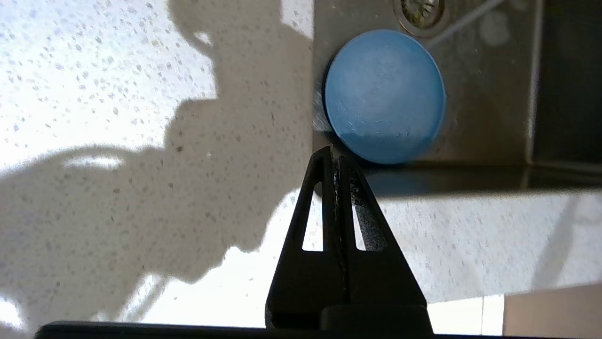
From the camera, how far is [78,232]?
0.647 ft

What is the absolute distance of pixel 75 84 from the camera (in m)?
0.191

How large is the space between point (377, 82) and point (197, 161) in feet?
1.116

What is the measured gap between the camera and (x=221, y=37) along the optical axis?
21.3cm

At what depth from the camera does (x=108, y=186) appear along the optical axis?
200 millimetres

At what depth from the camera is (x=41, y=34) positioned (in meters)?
0.185

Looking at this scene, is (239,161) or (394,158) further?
(394,158)

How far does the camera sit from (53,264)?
19.6 centimetres

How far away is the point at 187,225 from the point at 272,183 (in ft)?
0.218

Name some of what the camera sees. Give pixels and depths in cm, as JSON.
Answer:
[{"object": "light-blue plate", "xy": [384, 94], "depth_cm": 47.0}]

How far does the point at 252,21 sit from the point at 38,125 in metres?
0.153

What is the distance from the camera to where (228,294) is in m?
0.226

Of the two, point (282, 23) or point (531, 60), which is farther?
point (531, 60)

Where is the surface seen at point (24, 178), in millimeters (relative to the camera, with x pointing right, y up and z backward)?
(-170, -2, -188)

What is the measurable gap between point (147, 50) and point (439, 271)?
0.289 meters

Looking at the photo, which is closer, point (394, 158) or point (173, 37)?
point (173, 37)

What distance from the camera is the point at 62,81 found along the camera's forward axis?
189 mm

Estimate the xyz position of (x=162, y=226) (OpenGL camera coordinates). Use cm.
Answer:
(-9.6, -3.5, -21.0)
